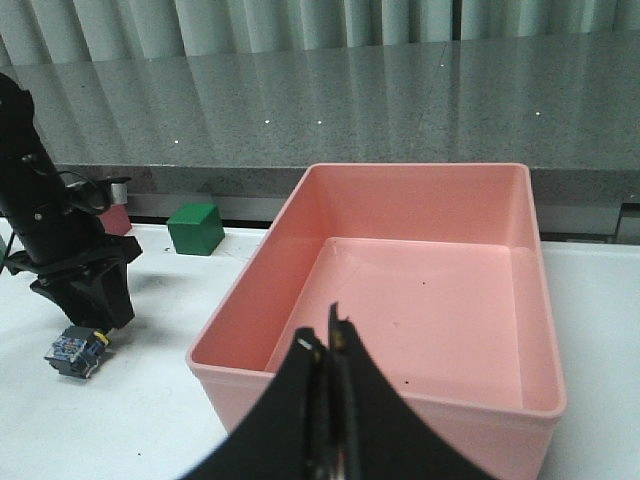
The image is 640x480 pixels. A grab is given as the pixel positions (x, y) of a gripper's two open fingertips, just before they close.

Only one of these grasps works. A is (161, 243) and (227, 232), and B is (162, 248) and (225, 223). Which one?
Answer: A

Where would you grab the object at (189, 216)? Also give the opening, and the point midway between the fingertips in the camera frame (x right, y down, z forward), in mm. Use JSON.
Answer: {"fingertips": [[165, 235], [226, 236]], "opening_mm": 86, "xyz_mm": [-158, 10, 639]}

